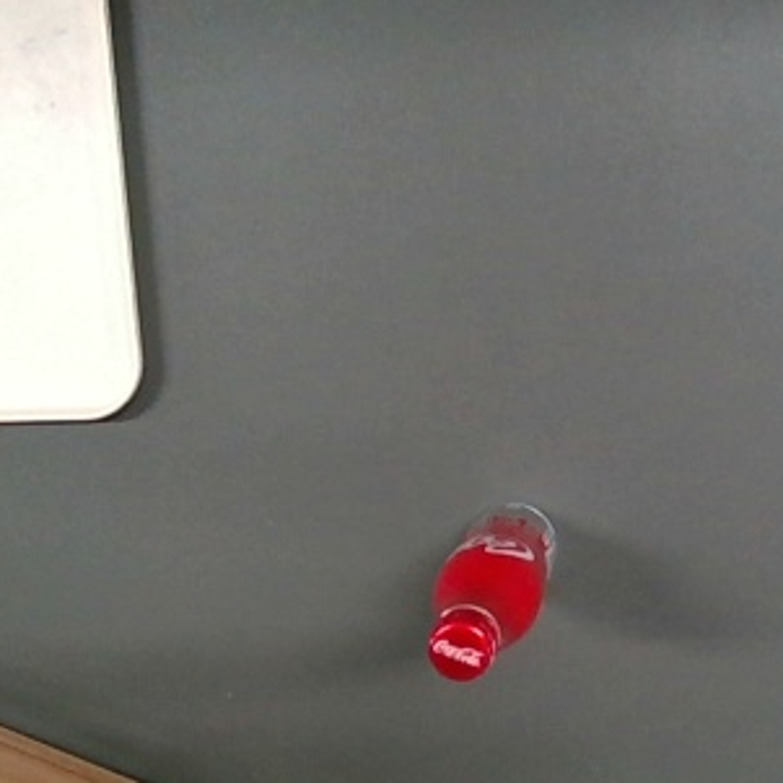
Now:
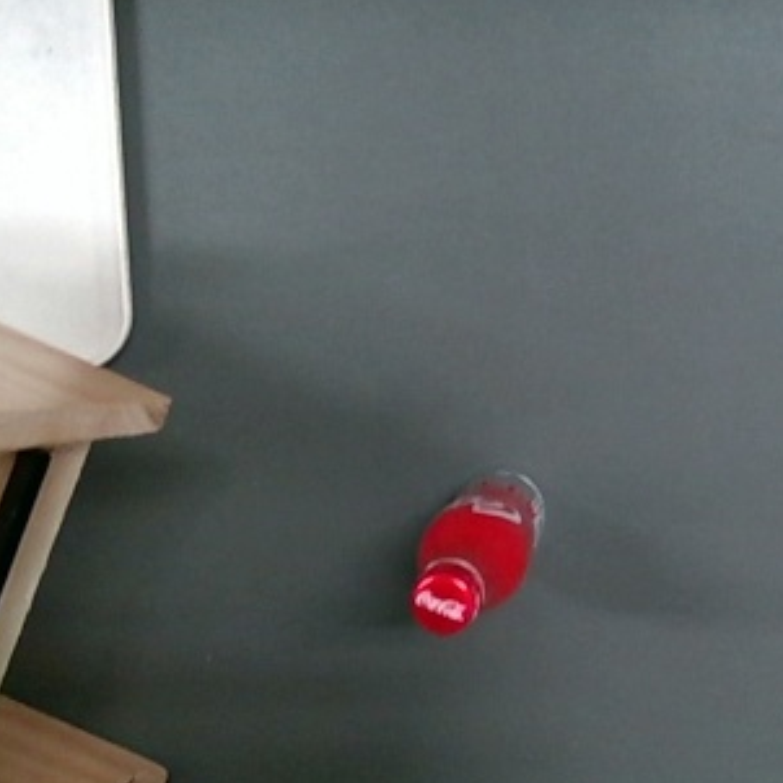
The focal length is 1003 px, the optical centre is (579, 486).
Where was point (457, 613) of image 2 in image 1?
[474, 659]
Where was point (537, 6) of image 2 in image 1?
[532, 44]
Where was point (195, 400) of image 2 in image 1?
[207, 446]
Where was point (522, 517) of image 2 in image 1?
[534, 553]
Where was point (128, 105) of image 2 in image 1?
[131, 156]
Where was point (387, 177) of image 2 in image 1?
[389, 218]
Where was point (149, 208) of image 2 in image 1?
[155, 257]
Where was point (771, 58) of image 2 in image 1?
[765, 87]
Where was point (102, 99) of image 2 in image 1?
[105, 151]
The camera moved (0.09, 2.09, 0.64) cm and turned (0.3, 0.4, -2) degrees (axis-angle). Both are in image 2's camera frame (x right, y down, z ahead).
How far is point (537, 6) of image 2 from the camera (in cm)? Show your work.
In image 1: (532, 44)
Lens distortion: small
Corrected for the turn = (532, 44) rotated by (-0.3, -0.4, 2) degrees = (540, 49)
Disparity in y = 49 - 6 = 43 px
Pixels from centre = 49 - 486 = -437 px
Depth = (focal length · move down - pixels from centre · move ahead) / disparity = (1003 · 2.09 - (-437) · 0.64) / 43 = (2096.27 - (-279.68)) / 43 = 2375.95 / 43 = 55.3 cm
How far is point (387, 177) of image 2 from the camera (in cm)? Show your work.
In image 1: (389, 218)
Lens distortion: small
Corrected for the turn = (389, 218) rotated by (-0.3, -0.4, 2) degrees = (391, 217)
Disparity in y = 217 - 177 = 40 px
Pixels from centre = 217 - 486 = -269 px
Depth = (focal length · move down - pixels from centre · move ahead) / disparity = (1003 · 2.09 - (-269) · 0.64) / 40 = (2096.27 - (-172.16)) / 40 = 2268.43 / 40 = 56.7 cm
